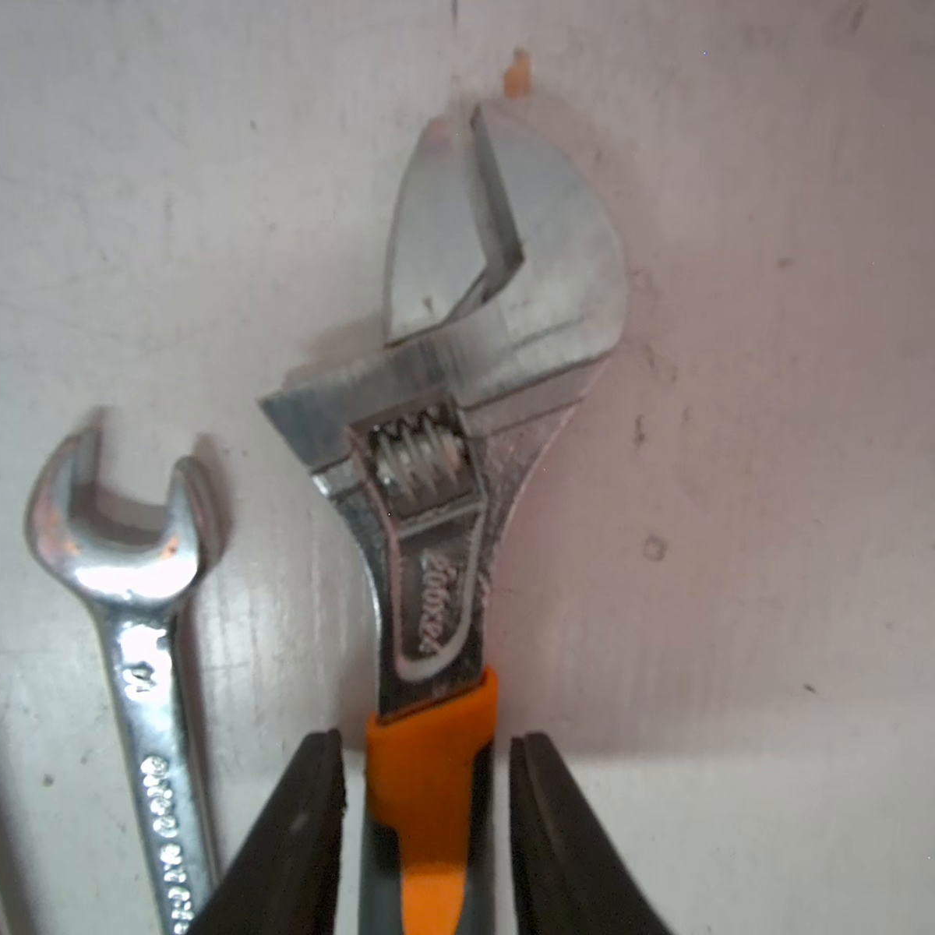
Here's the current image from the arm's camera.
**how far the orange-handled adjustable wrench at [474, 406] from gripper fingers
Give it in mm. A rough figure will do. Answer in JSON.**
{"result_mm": 61}

